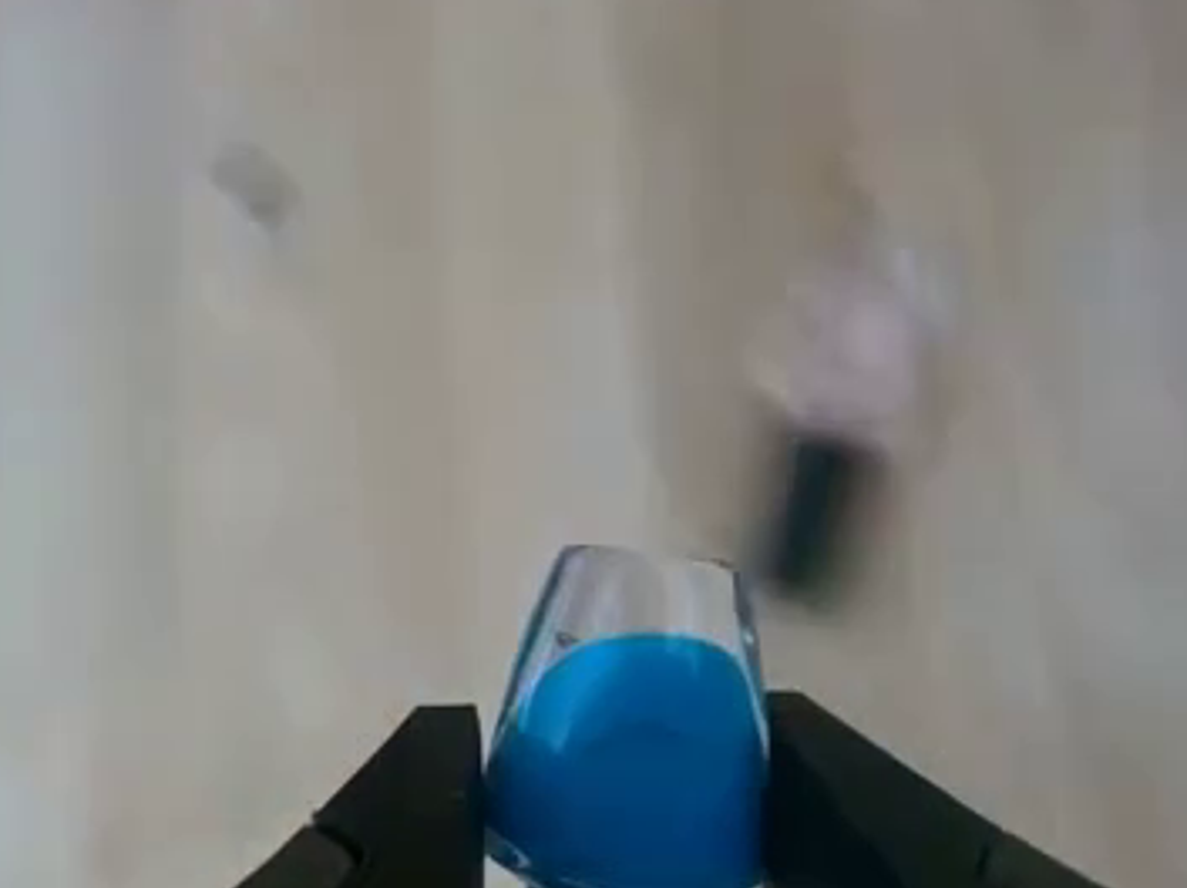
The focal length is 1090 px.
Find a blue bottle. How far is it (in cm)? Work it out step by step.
Location: (623, 751)
Edge pixels: (498, 720), (766, 742)
Apparent span = √((766 − 498)² + (742 − 720)²) = 269 px
Physical span ≈ 2.3 cm
Distance from the camera = focal length × physical span ÷ apparent span = 1090 × 2.3 ÷ 269 = 9.3 cm
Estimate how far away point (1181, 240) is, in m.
0.162
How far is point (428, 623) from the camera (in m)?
0.237
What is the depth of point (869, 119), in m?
0.191
